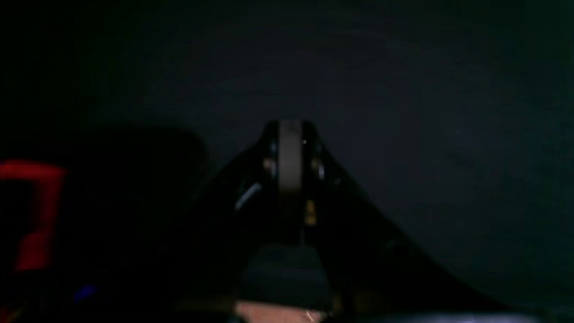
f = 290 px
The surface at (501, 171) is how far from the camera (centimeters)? 16.3
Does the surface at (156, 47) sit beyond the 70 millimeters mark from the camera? Yes.
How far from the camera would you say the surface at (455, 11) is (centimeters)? 15.8
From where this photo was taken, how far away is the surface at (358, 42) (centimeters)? 15.7
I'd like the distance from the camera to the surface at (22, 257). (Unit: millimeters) 153
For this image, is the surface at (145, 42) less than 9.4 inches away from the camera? Yes.
